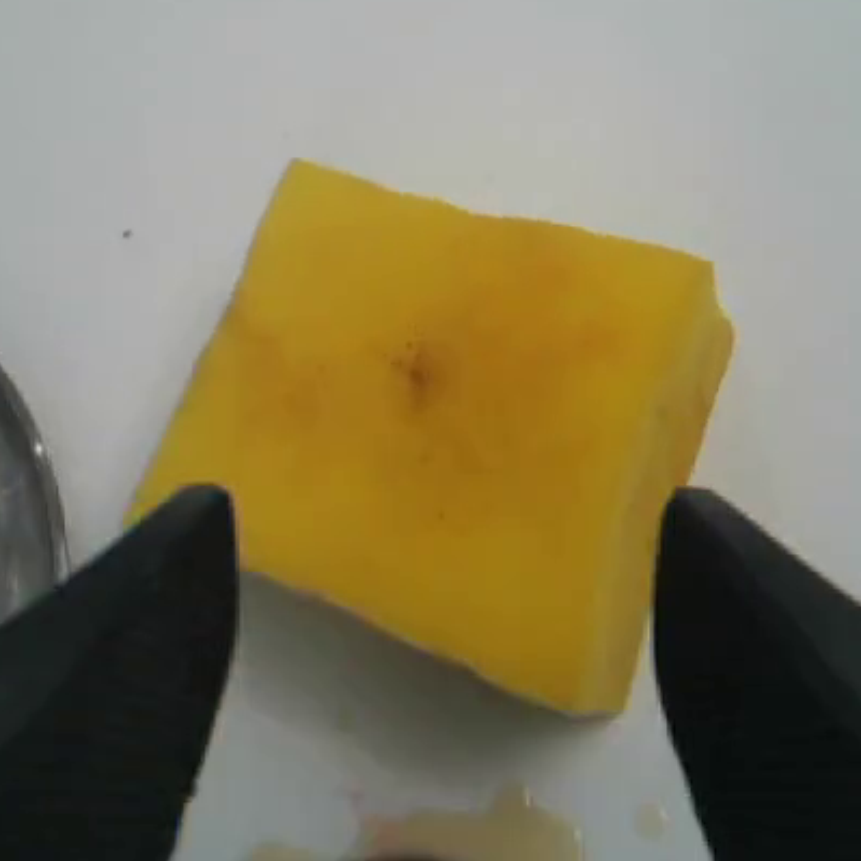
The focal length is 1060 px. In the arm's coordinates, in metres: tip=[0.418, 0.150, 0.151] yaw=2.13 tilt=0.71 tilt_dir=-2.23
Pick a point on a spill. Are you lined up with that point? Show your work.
Spill: pixel (441, 844)
Where the gripper would land, going straight down: (575, 638)
Offset right in the image ≈ -0.044 m
Offset up in the image ≈ -0.049 m
Image right, in the arm's axes = (cos(yaw), sin(yaw)) = (cos(2.13), sin(2.13)) = (-0.531, 0.848)
Image up, in the arm's axes = (-sin(yaw), cos(yaw)) = (-0.848, -0.531)
Move = offset right · image right + offset up · image up = -0.044 · (-0.531, 0.848) + (-0.049) · (-0.848, -0.531) = (0.065, -0.011) m
Goal = tip + move = (0.418, 0.150) + (0.065, -0.011) = (0.483, 0.139) m
Distance to move = √(0.065² + (-0.011)²) = 0.066 m
Lined up (within 0.02 m)? 0.066 ≥ 0.02, so no
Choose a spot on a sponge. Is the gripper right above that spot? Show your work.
Sponge: pixel (445, 406)
Where the gripper would land, going straight down: (575, 638)
Offset right in the image ≈ -0.028 m
Offset up in the image ≈ 0.051 m
Image right, in the arm's axes = (cos(yaw), sin(yaw)) = (cos(2.13), sin(2.13)) = (-0.531, 0.848)
Image up, in the arm's axes = (-sin(yaw), cos(yaw)) = (-0.848, -0.531)
Move = offset right · image right + offset up · image up = -0.028 · (-0.531, 0.848) + 0.051 · (-0.848, -0.531) = (-0.028, -0.051) m
Goal = tip + move = (0.418, 0.150) + (-0.028, -0.051) = (0.390, 0.099) m
Distance to move = √((-0.028)² + (-0.051)²) = 0.058 m
Lined up (within 0.02 m)? 0.058 ≥ 0.02, so no
